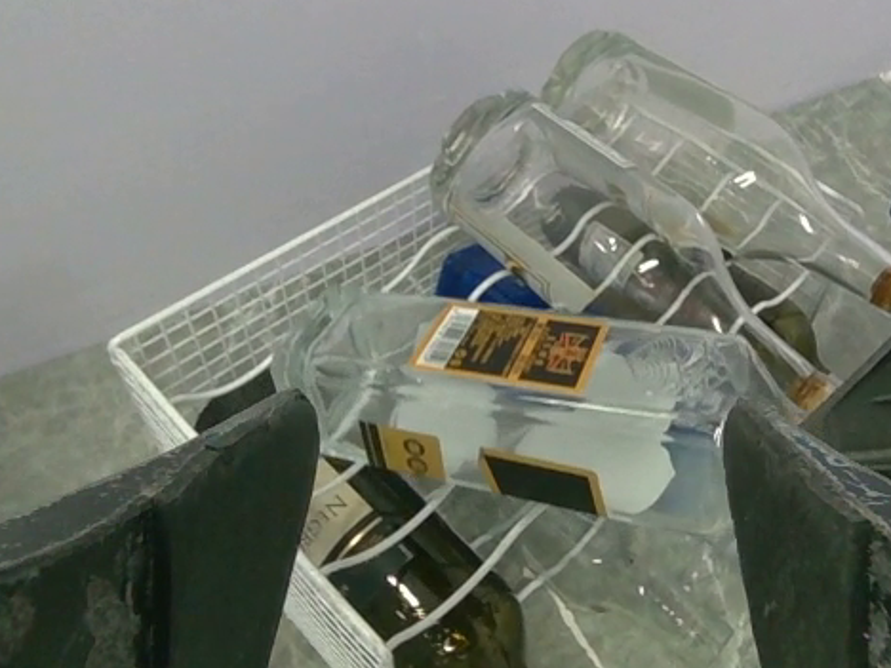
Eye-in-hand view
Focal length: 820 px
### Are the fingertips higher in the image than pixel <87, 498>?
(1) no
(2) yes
2

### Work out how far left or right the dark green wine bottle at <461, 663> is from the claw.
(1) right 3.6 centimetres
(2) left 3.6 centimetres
2

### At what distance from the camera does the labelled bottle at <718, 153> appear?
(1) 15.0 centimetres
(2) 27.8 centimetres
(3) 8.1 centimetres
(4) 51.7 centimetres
4

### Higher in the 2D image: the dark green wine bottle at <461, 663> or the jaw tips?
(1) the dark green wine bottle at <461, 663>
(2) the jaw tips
2

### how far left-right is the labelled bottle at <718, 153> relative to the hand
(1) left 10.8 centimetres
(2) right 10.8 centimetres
2

